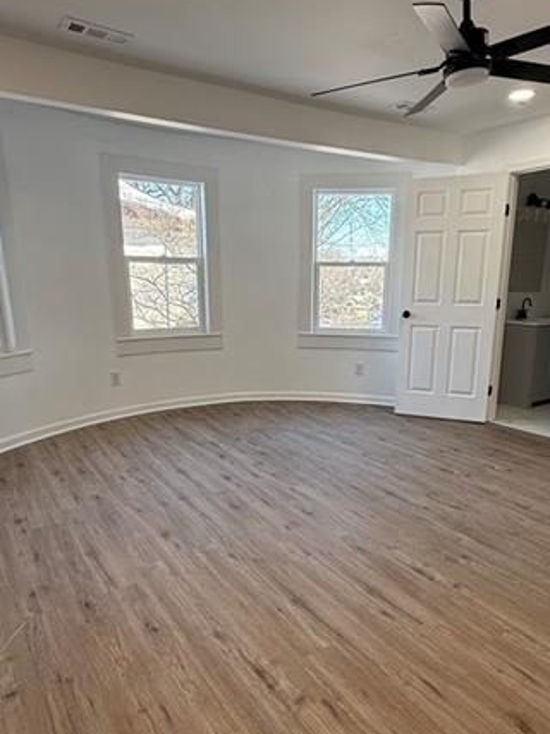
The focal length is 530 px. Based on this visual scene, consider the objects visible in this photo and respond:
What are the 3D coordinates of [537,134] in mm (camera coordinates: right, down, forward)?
(2163, -1874, 4418)

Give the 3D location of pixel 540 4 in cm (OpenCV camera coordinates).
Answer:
(128, -172, 264)

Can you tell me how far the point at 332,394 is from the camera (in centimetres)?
578

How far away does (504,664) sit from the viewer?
1.79 meters

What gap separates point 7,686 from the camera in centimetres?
176

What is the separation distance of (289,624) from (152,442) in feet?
8.51

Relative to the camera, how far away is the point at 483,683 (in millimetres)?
1703

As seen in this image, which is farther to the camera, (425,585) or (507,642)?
(425,585)

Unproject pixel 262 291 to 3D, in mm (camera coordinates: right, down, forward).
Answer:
(-117, -754, 5628)

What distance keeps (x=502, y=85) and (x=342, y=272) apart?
2.34 m

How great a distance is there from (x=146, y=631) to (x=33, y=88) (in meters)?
3.10

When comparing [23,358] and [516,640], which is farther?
[23,358]

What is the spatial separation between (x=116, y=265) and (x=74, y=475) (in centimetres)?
205

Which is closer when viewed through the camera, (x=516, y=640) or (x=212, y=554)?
(x=516, y=640)

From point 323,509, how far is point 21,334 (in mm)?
2809

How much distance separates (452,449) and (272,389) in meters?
2.27

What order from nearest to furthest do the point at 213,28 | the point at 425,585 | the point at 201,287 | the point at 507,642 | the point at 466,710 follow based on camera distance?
1. the point at 466,710
2. the point at 507,642
3. the point at 425,585
4. the point at 213,28
5. the point at 201,287

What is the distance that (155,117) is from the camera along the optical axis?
12.3ft

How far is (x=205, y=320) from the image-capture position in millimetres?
5482

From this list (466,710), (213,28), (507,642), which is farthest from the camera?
(213,28)

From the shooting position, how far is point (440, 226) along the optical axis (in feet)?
16.3

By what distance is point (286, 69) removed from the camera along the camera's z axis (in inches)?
142

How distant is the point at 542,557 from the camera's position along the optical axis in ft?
8.26
